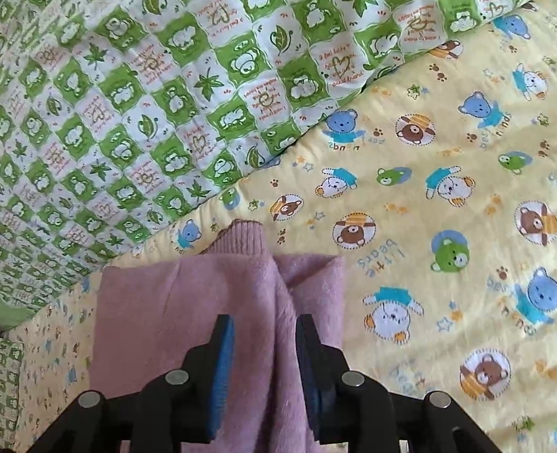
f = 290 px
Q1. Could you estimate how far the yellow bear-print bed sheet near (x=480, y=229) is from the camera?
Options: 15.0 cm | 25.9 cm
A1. 15.0 cm

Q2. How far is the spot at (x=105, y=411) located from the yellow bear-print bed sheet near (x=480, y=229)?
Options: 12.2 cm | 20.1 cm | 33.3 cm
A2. 20.1 cm

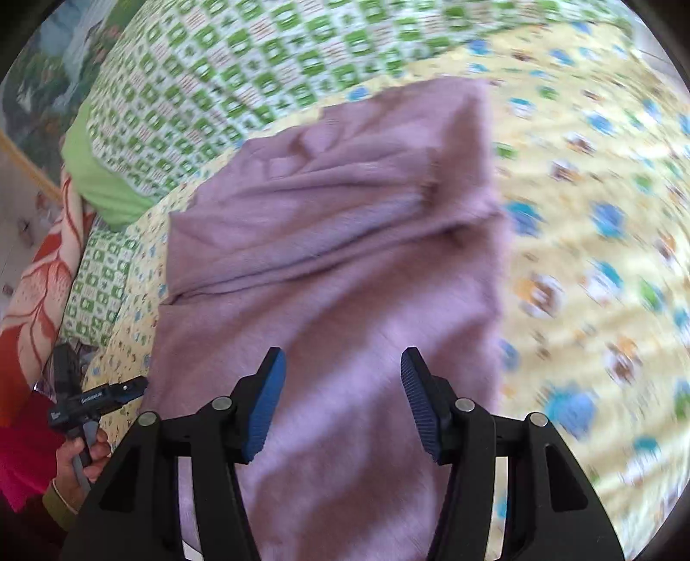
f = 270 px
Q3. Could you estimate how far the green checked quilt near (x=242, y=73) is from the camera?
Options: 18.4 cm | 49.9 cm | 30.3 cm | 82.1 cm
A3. 30.3 cm

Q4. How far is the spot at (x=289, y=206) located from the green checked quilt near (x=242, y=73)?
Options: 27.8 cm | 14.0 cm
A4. 27.8 cm

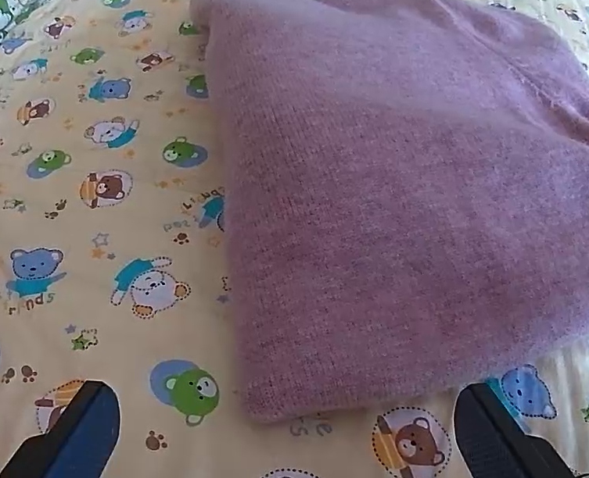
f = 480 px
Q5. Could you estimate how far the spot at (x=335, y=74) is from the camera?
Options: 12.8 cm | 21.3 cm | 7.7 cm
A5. 21.3 cm

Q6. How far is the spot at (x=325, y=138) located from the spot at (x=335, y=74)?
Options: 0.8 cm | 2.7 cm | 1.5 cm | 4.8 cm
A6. 4.8 cm

